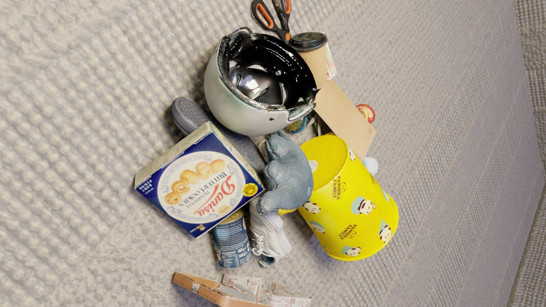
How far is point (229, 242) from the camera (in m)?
0.820
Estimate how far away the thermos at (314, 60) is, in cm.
99.5
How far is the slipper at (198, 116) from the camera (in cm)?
82.0
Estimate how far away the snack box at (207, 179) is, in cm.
76.1
